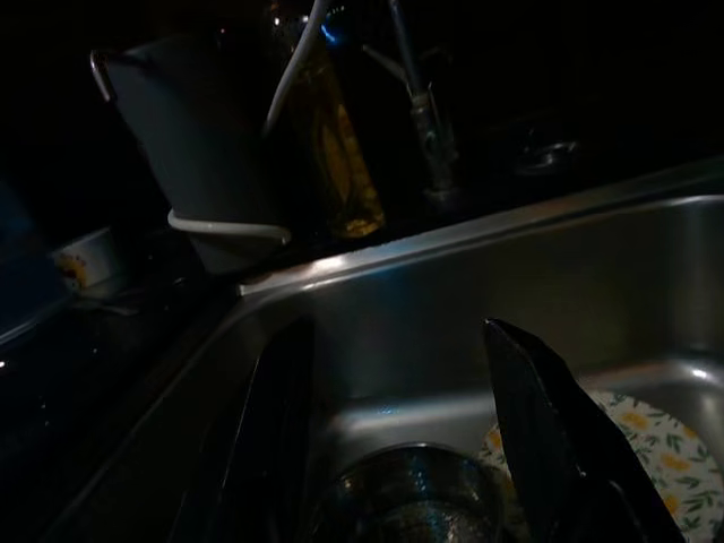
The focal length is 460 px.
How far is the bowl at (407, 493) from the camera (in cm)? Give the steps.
Actual span ~ 14.5 cm
Endpoints: (321, 493), (499, 493)
Span in pixels = 499 - 321 = 178 px
Distance from the camera = focal length * actual span / span in pixels = 460 * 14.5 / 178 = 37.5 cm
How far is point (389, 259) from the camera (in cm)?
46.2
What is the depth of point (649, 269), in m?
0.403
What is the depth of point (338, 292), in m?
0.474
